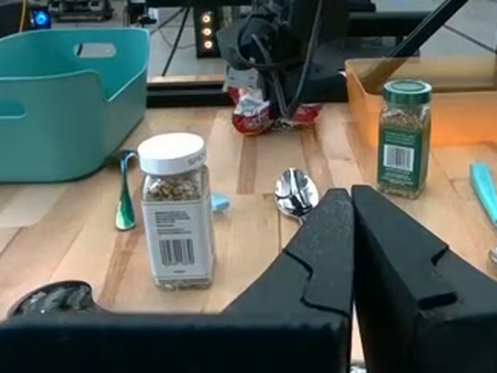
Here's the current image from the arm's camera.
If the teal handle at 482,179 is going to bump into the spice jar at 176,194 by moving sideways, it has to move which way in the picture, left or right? left
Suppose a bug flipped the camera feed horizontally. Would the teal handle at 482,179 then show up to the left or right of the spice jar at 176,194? left
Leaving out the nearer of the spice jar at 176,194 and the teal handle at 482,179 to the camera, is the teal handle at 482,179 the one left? yes
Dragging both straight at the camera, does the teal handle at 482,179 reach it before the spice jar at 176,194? no
